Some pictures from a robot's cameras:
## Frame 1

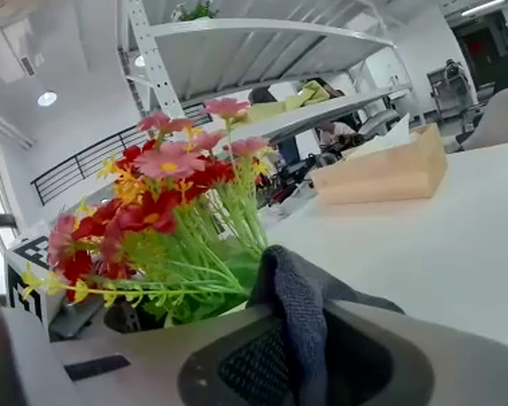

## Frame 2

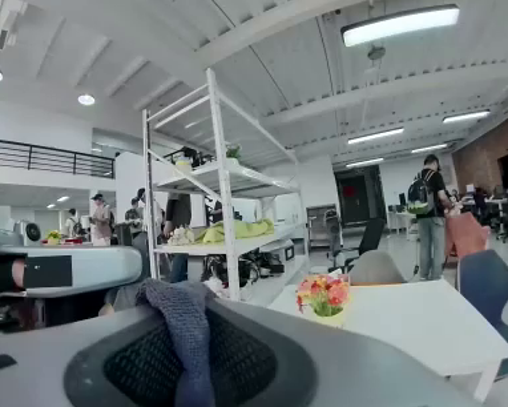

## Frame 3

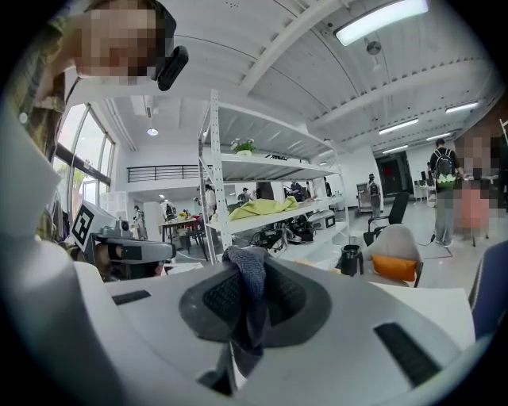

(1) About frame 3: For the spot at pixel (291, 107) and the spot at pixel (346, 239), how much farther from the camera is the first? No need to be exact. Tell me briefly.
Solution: Around 34 centimetres deeper.
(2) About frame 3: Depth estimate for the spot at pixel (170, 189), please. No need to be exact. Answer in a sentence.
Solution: The camera is 549 centimetres from the spot at pixel (170, 189).
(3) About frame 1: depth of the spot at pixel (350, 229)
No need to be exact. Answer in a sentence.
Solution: Its depth is about 27 centimetres.
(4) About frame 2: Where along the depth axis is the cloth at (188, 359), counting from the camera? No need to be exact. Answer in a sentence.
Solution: It's 8 centimetres away.
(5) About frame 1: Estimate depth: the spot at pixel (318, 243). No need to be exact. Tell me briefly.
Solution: 29 centimetres or so.
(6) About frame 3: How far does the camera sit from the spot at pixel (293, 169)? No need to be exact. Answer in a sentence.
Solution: I'd estimate 132 centimetres.
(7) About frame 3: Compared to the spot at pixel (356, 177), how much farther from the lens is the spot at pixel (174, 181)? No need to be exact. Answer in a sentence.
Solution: It's 133 centimetres farther away.
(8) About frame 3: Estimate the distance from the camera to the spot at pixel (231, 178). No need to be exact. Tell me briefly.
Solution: Around 132 centimetres.
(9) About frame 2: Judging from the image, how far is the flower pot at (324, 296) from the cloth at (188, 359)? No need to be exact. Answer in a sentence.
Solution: It comes to 61 centimetres.
